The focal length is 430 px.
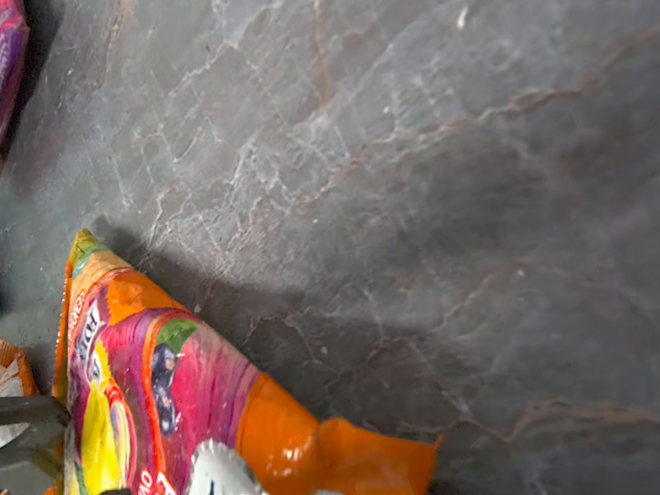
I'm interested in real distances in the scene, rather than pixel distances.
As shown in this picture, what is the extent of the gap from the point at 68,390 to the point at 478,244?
0.165 m

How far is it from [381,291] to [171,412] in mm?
66

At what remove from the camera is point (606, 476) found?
0.084 meters

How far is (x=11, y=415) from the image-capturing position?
15.6cm

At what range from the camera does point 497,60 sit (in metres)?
0.091

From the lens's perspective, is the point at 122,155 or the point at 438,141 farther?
the point at 122,155

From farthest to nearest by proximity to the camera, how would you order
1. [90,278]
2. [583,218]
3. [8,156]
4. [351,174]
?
[8,156], [90,278], [351,174], [583,218]

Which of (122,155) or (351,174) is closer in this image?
(351,174)

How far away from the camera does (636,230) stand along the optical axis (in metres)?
0.080

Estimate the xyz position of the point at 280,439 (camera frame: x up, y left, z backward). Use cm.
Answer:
(-4.2, 1.2, -9.8)

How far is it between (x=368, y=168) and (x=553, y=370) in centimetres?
5.5

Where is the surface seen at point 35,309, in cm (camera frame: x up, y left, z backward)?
(-3.4, 17.7, -23.8)

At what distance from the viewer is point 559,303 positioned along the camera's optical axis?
0.086 metres

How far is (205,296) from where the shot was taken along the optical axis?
0.477 ft

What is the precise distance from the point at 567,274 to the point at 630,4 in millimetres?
42

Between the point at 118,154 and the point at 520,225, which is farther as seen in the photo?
the point at 118,154

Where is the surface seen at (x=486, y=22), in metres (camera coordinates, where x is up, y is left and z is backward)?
(0.040, -0.029, -0.091)

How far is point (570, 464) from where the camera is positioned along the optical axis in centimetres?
8.7

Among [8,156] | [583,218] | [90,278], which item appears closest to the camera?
[583,218]

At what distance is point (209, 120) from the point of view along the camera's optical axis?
138 millimetres

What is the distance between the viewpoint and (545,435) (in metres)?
0.089

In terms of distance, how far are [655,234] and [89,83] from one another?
19.9cm

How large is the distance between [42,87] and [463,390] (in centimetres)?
23.2
